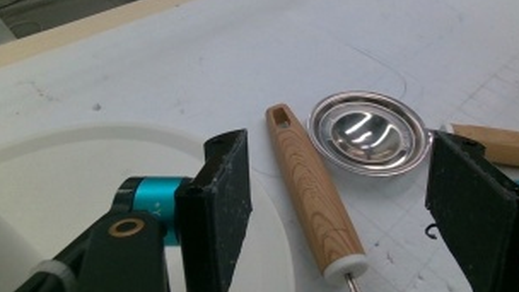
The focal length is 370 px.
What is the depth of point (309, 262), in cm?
17.8
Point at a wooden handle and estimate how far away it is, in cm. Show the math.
Position in the image: (309, 185)
Endpoints: (292, 201), (334, 184)
Apparent size = sqrt((334 - 292)^2 + (201 - 184)^2) = 45 px
Actual size: about 2.2 cm
Distance from the camera = focal length * actual size / apparent size = 370 * 2.2 / 45 = 18.1 cm
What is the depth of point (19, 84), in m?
0.264
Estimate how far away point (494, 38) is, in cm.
33.5
